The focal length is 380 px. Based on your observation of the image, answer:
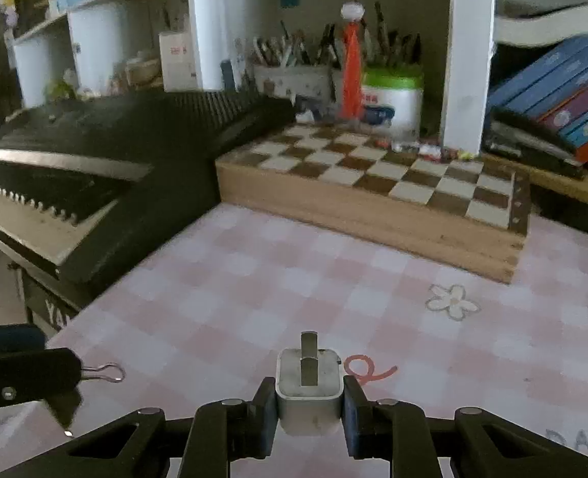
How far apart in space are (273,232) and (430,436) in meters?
0.274

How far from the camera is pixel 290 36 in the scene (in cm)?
63.8

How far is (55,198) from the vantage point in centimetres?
41.8

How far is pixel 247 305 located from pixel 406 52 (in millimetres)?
502

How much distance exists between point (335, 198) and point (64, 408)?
248 millimetres

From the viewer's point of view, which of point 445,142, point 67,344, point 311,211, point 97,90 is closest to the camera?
point 67,344

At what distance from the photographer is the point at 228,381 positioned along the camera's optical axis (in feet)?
0.684

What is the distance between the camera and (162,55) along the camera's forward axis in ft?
2.126

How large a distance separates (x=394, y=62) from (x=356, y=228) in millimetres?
358

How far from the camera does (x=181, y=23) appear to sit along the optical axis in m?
0.807

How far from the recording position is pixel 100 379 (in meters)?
0.211

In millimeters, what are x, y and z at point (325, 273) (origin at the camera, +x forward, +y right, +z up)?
(285, 24, -26)

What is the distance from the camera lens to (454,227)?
267 mm

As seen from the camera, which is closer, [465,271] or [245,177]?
[465,271]

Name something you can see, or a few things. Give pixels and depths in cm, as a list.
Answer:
- keyboard [116, 165]: 42.8 cm
- white plug adapter [308, 398]: 11.0 cm
- chessboard box [376, 196]: 29.3 cm

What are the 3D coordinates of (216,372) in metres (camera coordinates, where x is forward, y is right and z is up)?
(0.214, -0.047, -0.078)

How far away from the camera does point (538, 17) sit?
288mm

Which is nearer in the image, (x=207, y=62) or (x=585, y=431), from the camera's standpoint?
(x=585, y=431)
